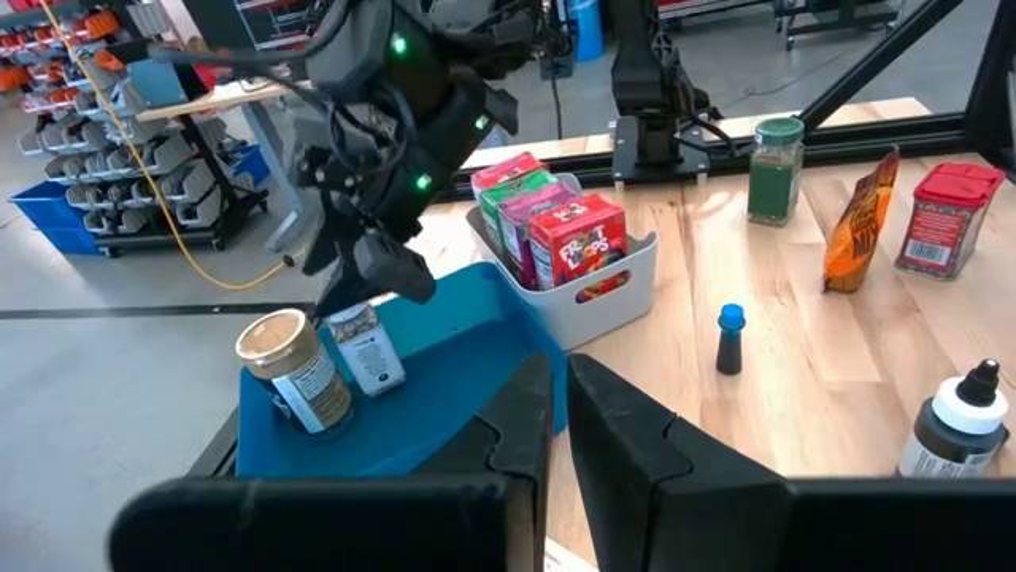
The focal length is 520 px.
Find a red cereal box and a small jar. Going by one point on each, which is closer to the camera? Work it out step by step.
Red cereal box: pixel (577, 232), depth ≈ 42.3 cm
Small jar: pixel (778, 158), depth ≈ 52.2 cm
Depths: 42.3 < 52.2
Answer: red cereal box
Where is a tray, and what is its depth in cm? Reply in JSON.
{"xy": [464, 336], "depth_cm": 53.5}
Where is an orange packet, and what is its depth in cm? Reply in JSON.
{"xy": [859, 228], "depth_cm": 43.3}
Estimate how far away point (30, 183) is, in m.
3.407
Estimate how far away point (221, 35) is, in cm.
442.9
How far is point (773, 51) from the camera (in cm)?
342.6
